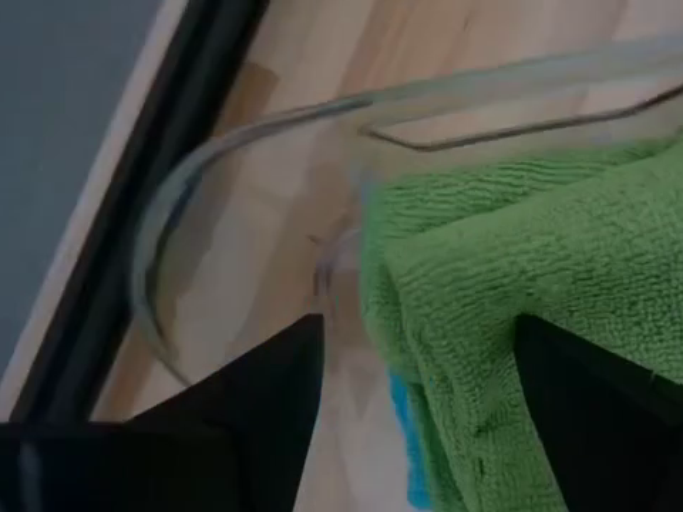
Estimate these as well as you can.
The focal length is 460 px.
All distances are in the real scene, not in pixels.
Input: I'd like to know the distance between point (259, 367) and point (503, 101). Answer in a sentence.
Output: My estimate is 14 centimetres.
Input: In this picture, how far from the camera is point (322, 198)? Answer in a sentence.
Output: I'd say 17 centimetres.
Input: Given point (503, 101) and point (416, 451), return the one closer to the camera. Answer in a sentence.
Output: It's point (416, 451).
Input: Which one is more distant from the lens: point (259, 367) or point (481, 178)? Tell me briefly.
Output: Looks like point (481, 178).
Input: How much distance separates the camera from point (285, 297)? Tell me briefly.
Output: Roughly 18 centimetres from the viewpoint.
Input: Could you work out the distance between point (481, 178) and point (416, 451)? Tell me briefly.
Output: Looks like 7 centimetres.
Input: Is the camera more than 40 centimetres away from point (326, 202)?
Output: No
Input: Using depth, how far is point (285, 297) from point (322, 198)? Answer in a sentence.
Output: It's about 4 centimetres.
